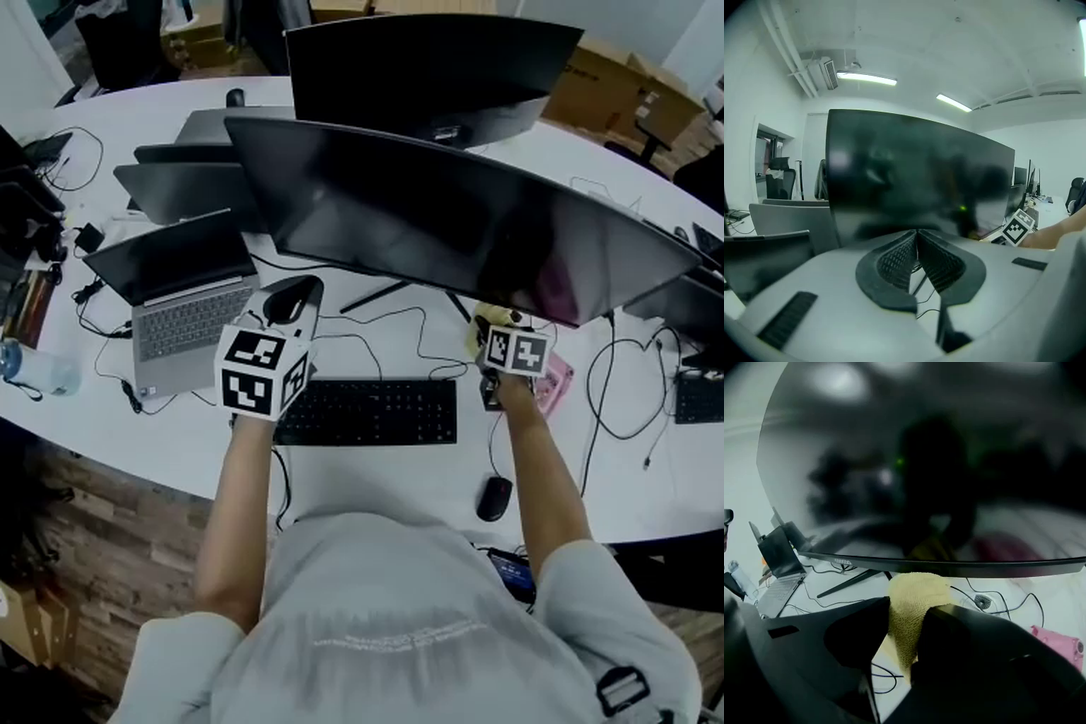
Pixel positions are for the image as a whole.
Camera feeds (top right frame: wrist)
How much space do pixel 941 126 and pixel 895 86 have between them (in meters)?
3.30

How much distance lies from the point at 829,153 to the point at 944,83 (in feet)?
12.04

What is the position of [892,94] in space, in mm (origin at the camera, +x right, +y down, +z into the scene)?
(-386, -2315, 2375)

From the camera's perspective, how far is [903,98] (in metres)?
2.50

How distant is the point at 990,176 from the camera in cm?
27.9

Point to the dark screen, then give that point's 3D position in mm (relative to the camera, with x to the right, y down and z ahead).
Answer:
(919, 177), at (29, -8, 209)

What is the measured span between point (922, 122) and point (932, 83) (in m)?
3.53

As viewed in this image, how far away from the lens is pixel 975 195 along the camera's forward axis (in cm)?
27.0

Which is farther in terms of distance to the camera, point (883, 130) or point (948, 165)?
point (948, 165)

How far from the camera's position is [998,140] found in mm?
2551

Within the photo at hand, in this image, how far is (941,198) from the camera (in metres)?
0.23

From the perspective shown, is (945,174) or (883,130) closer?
(883,130)

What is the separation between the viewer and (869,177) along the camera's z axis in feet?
0.60

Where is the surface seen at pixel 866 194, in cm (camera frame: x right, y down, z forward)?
(-6.9, 2.5, 18.8)

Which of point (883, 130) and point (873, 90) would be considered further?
point (873, 90)

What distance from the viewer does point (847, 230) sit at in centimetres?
19.0

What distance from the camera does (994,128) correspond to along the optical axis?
103.74 inches

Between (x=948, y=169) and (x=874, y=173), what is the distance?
0.16 metres
